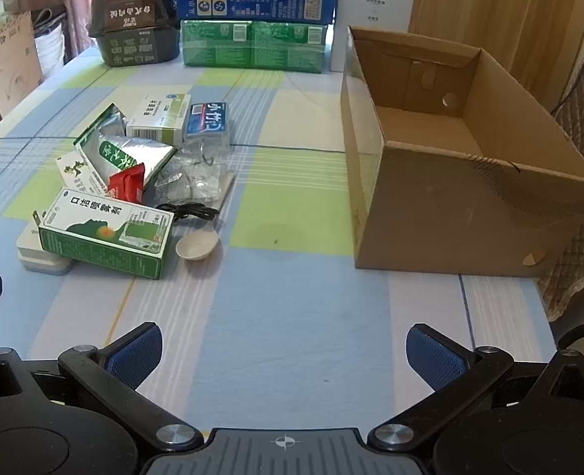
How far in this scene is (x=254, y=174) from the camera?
42.4cm

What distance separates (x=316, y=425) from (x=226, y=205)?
0.237m

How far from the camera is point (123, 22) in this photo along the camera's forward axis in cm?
56.6

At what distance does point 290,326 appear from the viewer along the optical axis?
288mm

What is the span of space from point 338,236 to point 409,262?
0.075 m

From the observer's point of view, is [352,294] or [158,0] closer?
[352,294]

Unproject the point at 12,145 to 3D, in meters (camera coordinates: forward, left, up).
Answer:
(0.458, 0.442, 0.147)

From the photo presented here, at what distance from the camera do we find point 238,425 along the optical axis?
0.753 ft

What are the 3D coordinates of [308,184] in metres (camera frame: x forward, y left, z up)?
(0.417, -0.018, 0.059)

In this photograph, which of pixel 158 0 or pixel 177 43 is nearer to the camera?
pixel 158 0

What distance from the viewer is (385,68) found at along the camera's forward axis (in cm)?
50.7

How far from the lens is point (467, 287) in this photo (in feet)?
1.056

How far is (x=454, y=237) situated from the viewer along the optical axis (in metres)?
0.297

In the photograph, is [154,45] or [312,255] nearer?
[312,255]

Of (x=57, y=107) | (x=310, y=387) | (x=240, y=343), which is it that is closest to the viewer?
(x=310, y=387)

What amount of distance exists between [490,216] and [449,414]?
0.844ft

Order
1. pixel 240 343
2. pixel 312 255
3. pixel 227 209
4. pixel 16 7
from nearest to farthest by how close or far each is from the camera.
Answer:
pixel 240 343 < pixel 312 255 < pixel 227 209 < pixel 16 7

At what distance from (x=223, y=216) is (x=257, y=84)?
12.77 inches

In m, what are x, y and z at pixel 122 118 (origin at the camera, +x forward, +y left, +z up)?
(0.448, 0.228, 0.161)

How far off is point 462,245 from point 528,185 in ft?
0.265

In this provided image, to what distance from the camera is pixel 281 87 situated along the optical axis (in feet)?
1.936

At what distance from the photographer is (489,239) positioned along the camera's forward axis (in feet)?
0.967

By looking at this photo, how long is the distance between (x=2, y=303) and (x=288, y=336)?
27.1 centimetres
